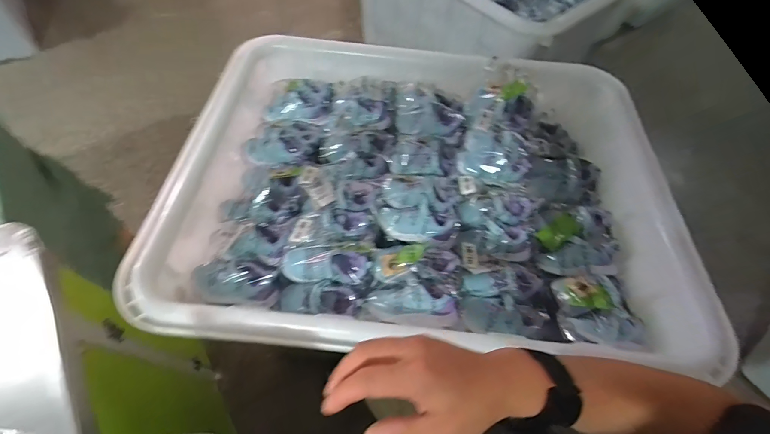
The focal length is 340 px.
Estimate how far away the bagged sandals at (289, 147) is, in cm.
81.7
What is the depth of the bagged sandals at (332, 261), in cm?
63.9
